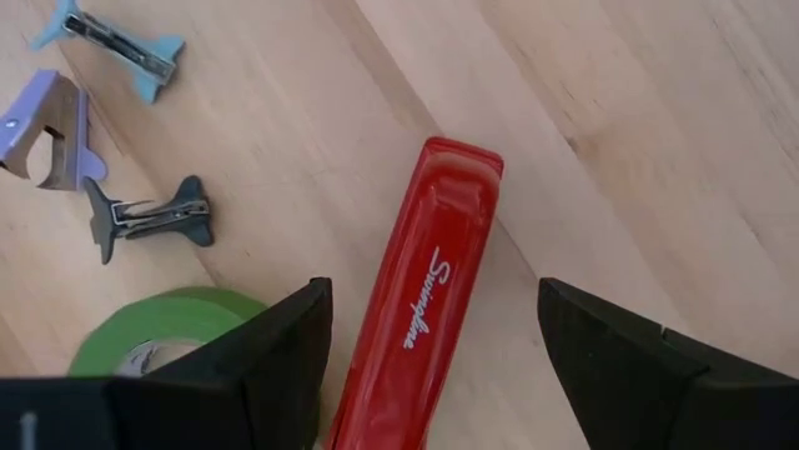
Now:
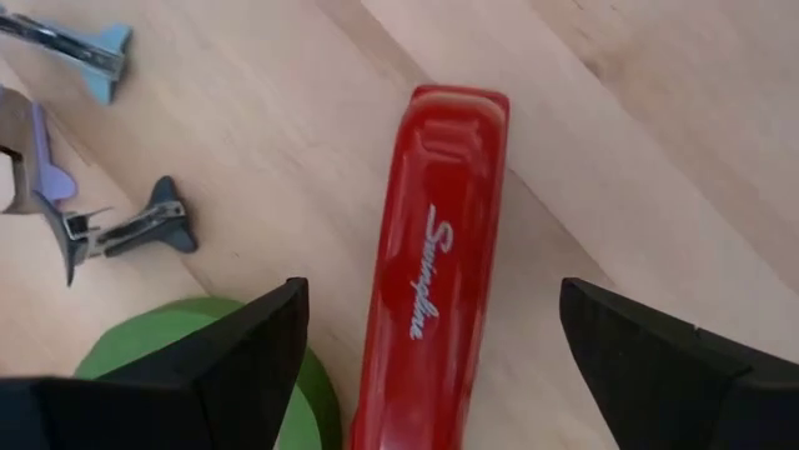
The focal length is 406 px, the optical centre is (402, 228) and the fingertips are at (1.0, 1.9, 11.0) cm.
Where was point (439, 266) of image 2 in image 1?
[435, 294]
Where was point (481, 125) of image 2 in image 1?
[482, 188]
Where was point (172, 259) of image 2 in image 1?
[187, 250]
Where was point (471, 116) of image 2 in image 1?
[476, 180]
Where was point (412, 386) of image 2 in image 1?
[397, 389]
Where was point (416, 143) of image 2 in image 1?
[431, 194]
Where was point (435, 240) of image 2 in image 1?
[435, 274]
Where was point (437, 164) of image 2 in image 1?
[445, 214]
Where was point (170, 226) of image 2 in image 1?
[192, 221]
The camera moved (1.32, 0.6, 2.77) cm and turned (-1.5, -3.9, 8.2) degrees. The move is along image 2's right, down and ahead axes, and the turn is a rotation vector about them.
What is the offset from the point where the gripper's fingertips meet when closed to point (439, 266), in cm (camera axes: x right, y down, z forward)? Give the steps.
In image 1: (435, 294)
Lens distortion: small
Corrected for the turn = (435, 294) rotated by (1.5, 3.9, -8.2) degrees = (471, 276)
Parallax in x = 471 − 439 = 32 px
Pixels from centre = 471 − 402 = 69 px
Depth = (focal length × move right − pixels from centre × move ahead) ÷ parallax = (406 × 1.32 − 69 × 2.77) ÷ 32 = (535.92 − 191.13) ÷ 32 = 344.79 ÷ 32 = 10.8 cm
Right of the camera = (x − centre x) × depth ÷ focal length = (439 − 402) × 10.8 ÷ 406 = 1.0 cm
Down from the camera = (y − centre y) × depth ÷ focal length = (266 − 228) × 10.8 ÷ 406 = 1.0 cm
From the fingertips = (right, down, depth) − fingertips = (1.0, 1.0, 10.8) − (1.0, 1.9, 11.0) = (0.0, -0.9, -0.2) cm
Would closing now pinch that exact spot? yes
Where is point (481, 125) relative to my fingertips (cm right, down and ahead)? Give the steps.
In image 1: (482, 188)
Lens distortion: small
Corrected for the turn = (482, 188) rotated by (1.5, 3.9, -8.2) degrees = (504, 163)
Parallax in y = 163 − 125 = 38 px
Pixels from centre = 163 − 228 = -65 px
Depth = (focal length × move down − pixels from centre × move ahead) ÷ parallax = (406 × 0.6 − (-65) × 2.77) ÷ 38 = (243.6 − (-180.05)) ÷ 38 = 423.65 ÷ 38 = 11.1 cm
Right of the camera = (x − centre x) × depth ÷ focal length = (481 − 402) × 11.1 ÷ 406 = 2.2 cm
Down from the camera = (y − centre y) × depth ÷ focal length = (125 − 228) × 11.1 ÷ 406 = -2.8 cm
From the fingertips = (right, down, depth) − fingertips = (2.2, -2.8, 11.1) − (1.0, 1.9, 11.0) = (1.2, -4.7, 0.1) cm
Would closing now pinch that exact spot? no
